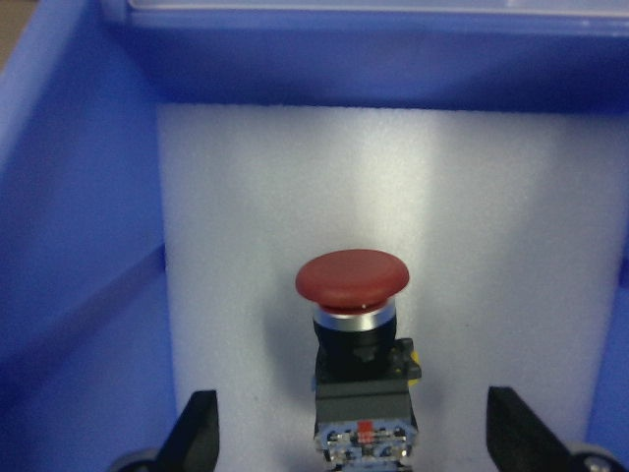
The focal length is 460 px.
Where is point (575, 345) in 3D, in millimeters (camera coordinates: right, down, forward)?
(104, 44, 184)

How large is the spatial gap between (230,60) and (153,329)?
3.93 inches

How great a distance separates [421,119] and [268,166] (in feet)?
0.193

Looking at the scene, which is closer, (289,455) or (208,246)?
(208,246)

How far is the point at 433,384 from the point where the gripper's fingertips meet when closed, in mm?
49

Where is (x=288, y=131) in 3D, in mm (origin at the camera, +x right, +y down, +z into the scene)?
(-10, -39, 169)

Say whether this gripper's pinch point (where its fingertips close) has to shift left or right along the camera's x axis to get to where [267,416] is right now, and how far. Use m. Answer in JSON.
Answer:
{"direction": "left", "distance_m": 0.033}

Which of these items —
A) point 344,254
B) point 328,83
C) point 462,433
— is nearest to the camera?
point 328,83

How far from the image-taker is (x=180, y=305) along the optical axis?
0.608 feet

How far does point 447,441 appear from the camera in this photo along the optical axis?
197mm

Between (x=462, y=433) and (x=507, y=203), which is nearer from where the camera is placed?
(x=507, y=203)

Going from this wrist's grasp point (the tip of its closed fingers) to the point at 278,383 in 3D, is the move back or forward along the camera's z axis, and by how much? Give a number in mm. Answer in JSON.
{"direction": "forward", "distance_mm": 34}

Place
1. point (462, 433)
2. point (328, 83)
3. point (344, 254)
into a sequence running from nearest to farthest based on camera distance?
point (328, 83) < point (344, 254) < point (462, 433)

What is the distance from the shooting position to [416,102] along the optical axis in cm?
16.4

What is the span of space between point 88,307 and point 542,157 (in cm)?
15.9

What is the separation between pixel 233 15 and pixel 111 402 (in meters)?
0.119

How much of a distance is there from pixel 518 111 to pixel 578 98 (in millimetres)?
19

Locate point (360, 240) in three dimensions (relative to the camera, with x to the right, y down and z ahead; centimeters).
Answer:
(1.7, 0.2, 17.8)

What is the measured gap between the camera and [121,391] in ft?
0.483

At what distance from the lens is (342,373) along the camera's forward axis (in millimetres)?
158

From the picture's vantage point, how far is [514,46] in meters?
0.128

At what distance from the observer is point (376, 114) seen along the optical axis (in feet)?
0.548

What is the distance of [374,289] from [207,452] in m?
0.071

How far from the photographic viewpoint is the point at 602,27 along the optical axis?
120 mm

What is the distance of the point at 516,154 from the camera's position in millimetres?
168

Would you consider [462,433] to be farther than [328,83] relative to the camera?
Yes

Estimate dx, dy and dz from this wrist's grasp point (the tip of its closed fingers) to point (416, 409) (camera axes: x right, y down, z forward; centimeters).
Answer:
(3.1, 1.6, 3.4)
